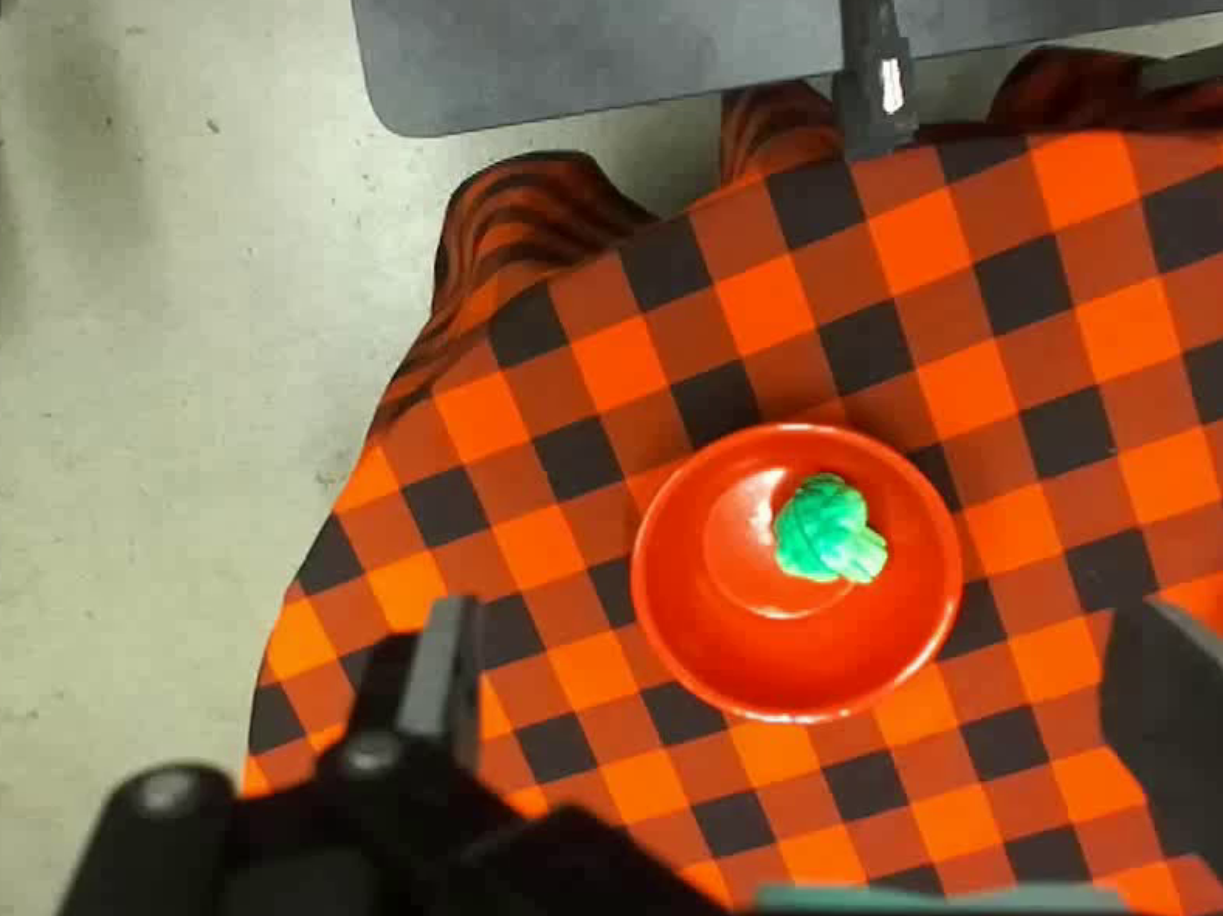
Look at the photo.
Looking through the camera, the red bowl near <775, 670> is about 63.6 centimetres away.
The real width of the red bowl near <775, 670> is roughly 16.9 centimetres.
